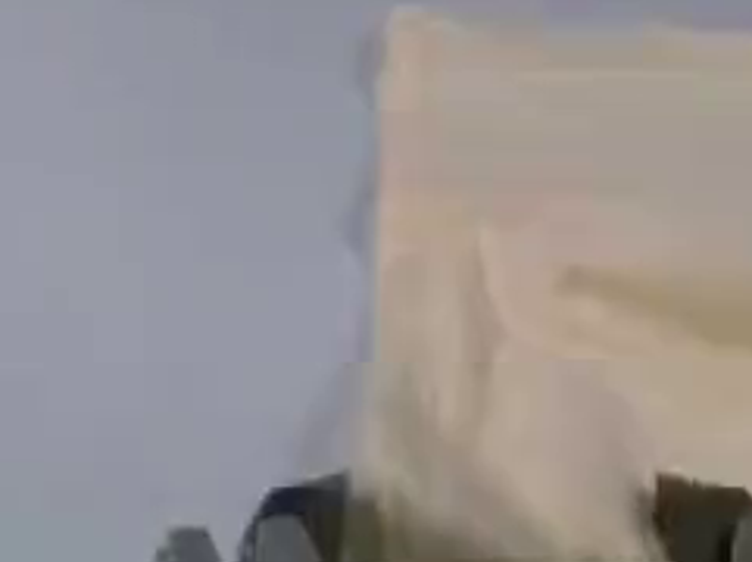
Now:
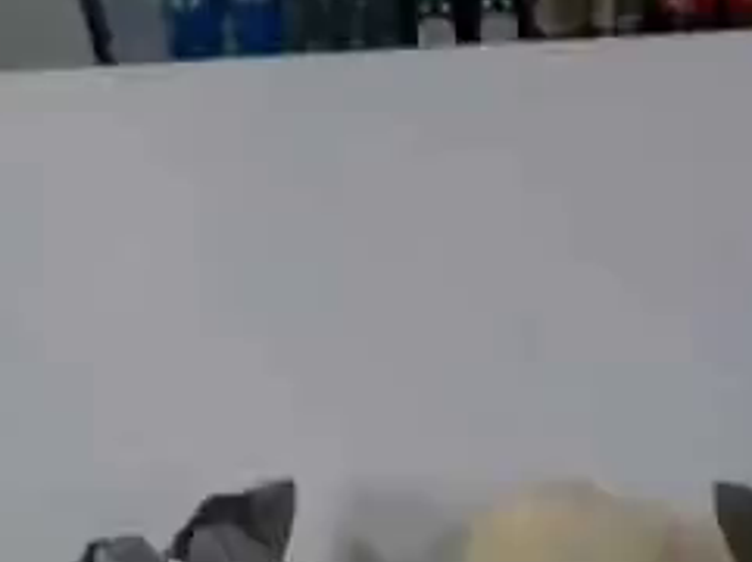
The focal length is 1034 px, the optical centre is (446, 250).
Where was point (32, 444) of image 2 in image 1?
[40, 175]
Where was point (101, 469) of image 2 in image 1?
[94, 191]
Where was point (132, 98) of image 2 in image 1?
out of view
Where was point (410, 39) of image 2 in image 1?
hidden
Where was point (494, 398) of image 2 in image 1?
[394, 172]
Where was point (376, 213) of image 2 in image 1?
[312, 63]
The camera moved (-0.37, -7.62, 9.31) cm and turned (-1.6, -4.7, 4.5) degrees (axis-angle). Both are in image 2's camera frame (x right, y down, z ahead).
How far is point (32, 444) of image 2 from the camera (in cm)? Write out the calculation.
Same point in image 1: (40, 175)
Lens distortion: small
With the camera's turn undone = (40, 175) rotated by (1.6, 4.7, -4.5) degrees = (129, 176)
Disparity in y = 176 - 444 = -268 px
Pixels from centre = 176 - 250 = -74 px
Depth = (focal length × move down - pixels from centre × move ahead) / disparity = (1034 × (-7.62) - (-74) × 9.31) / (-268) = (-7879.08 - (-688.94)) / (-268) = -7190.14 / (-268) = 26.8 cm
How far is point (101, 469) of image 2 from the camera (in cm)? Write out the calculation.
Same point in image 1: (94, 191)
Lens distortion: small
With the camera's turn undone = (94, 191) rotated by (1.6, 4.7, -4.5) degrees = (181, 188)
Disparity in y = 188 - 469 = -281 px
Pixels from centre = 188 - 250 = -62 px
Depth = (focal length × move down - pixels from centre × move ahead) / disparity = (1034 × (-7.62) - (-62) × 9.31) / (-281) = (-7879.08 - (-577.22)) / (-281) = -7301.86 / (-281) = 26.0 cm
